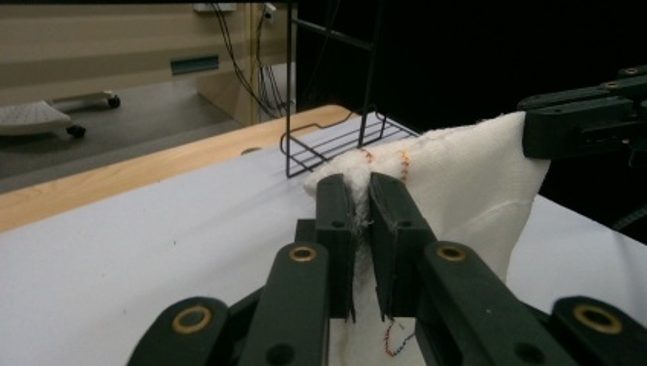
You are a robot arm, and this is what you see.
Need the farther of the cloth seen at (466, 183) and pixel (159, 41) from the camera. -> Pixel (159, 41)
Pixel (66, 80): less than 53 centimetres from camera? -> No
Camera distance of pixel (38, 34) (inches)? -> 40.7 inches
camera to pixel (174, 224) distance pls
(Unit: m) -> 0.342 metres
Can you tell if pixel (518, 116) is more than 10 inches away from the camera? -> No
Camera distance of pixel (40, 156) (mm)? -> 1376 millimetres
